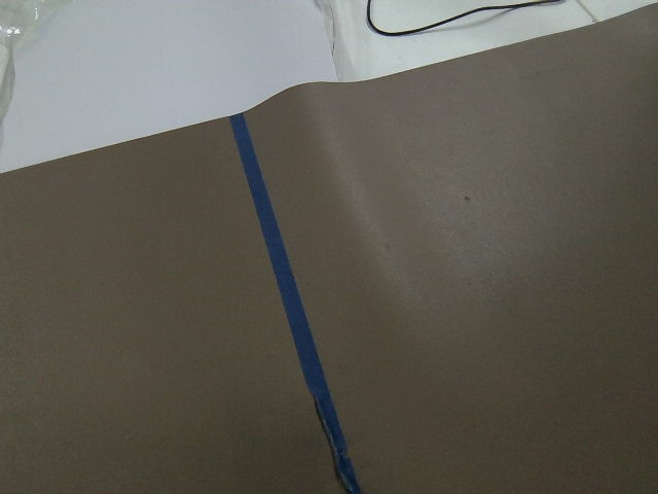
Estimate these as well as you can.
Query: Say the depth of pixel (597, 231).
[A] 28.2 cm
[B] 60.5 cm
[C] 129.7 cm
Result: [A] 28.2 cm
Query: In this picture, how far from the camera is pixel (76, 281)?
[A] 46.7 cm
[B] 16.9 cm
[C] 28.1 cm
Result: [C] 28.1 cm
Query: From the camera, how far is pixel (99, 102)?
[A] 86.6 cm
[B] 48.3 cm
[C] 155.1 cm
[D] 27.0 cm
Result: [B] 48.3 cm
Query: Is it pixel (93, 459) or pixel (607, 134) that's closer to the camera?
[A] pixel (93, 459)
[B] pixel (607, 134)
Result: [A] pixel (93, 459)
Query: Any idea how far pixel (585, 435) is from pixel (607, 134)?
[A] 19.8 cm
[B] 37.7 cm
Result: [A] 19.8 cm
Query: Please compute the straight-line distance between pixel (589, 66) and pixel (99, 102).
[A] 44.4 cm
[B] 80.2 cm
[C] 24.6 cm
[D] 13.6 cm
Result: [A] 44.4 cm
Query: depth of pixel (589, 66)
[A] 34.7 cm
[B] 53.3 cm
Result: [A] 34.7 cm
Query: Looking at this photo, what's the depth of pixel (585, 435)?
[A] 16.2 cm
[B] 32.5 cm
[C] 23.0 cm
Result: [C] 23.0 cm
